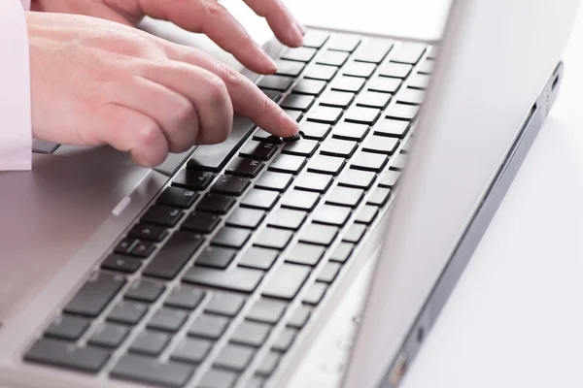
Ranking the space bar key @ x=222, y=148 and the black keyboard key @ x=67, y=355 by distance from the camera, which comes out farther?
(a) the black keyboard key (b) the space bar key
Answer: b
How long would a straight line from the spot at pixel x=325, y=268 to the spot at pixel x=51, y=196 be?
(a) 6 inches (b) 3 inches
Answer: a
Can you measure the black keyboard key @ x=67, y=355 to the space bar key @ x=222, y=148?
(a) 2 inches (b) 4 inches (c) 7 inches
Answer: c
How far does the camera sit from the spot at pixel x=59, y=41?
(a) 28 inches (b) 56 inches
Answer: a
